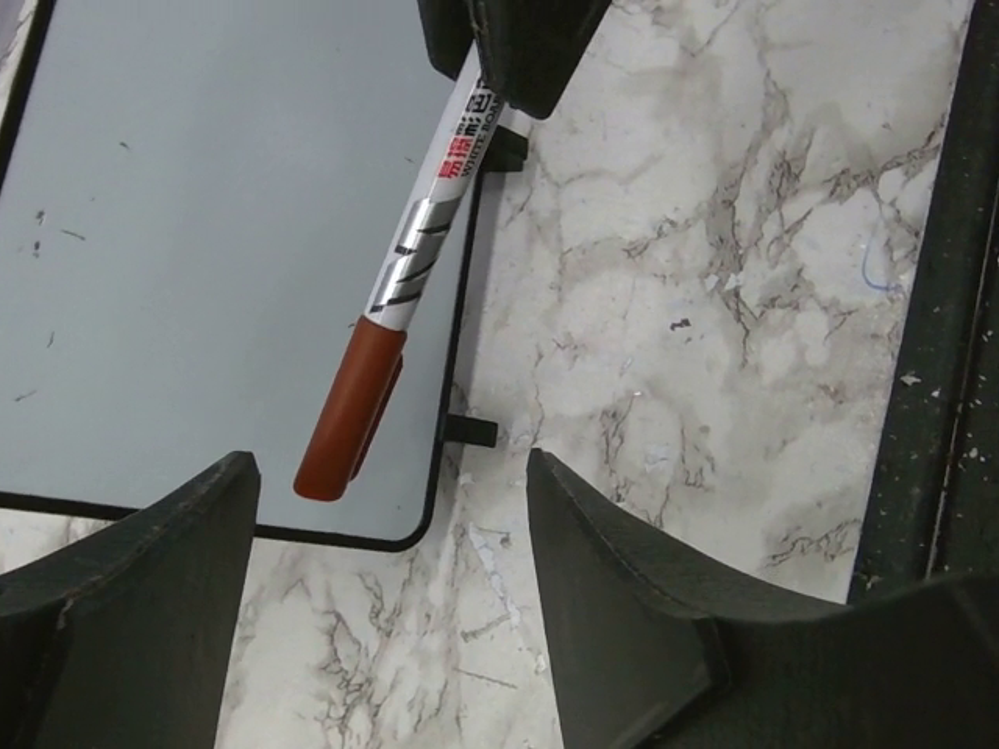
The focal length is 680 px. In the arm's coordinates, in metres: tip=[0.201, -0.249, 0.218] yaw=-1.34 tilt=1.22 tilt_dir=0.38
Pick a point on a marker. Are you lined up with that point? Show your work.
Marker: at (423, 234)
Going straight down, the gripper lands at: (561, 543)
Offset right in the picture ≈ 0.019 m, ignoring height (the point only appears left of the landing spot because of the viewpoint)
Offset up in the picture ≈ 0.040 m
Picture right, in the arm's axes = (cos(yaw), sin(yaw)) = (cos(-1.34), sin(-1.34)) = (0.229, -0.973)
Picture up, in the arm's axes = (-sin(yaw), cos(yaw)) = (0.973, 0.229)
Move = offset right × picture right + offset up × picture up = 0.019 × (0.229, -0.973) + 0.040 × (0.973, 0.229) = (0.043, -0.009) m
Target = tip + move = (0.201, -0.249) + (0.043, -0.009) = (0.244, -0.258) m
Distance to move = √(0.043² + (-0.009)²) = 0.044 m
Lined up (within 0.02 m)? 0.044 ≥ 0.02, so no
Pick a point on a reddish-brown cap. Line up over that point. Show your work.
Reddish-brown cap: at (353, 409)
Going straight down, the gripper lands at: (561, 543)
Offset right in the picture ≈ -0.003 m
Offset up in the picture ≈ 0.010 m
Picture right, in the arm's axes = (cos(yaw), sin(yaw)) = (cos(-1.34), sin(-1.34)) = (0.229, -0.973)
Picture up, in the arm's axes = (-sin(yaw), cos(yaw)) = (0.973, 0.229)
Move = offset right × picture right + offset up × picture up = -0.003 × (0.229, -0.973) + 0.010 × (0.973, 0.229) = (0.009, 0.005) m
Target = tip + move = (0.201, -0.249) + (0.009, 0.005) = (0.210, -0.244) m
Distance to move = √(0.009² + 0.005²) = 0.010 m
Already lined up (within 0.02 m)? 0.010 < 0.02, so yes
